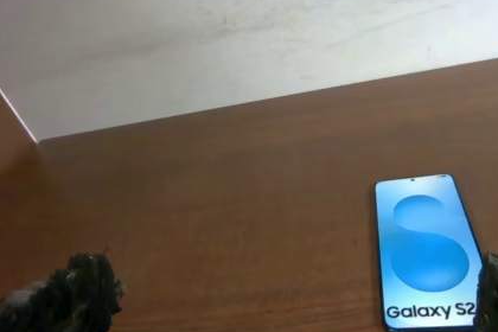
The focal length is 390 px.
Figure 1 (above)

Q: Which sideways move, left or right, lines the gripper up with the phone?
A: right
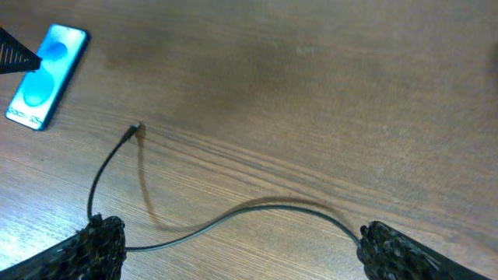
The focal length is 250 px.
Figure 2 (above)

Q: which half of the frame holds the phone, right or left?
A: left
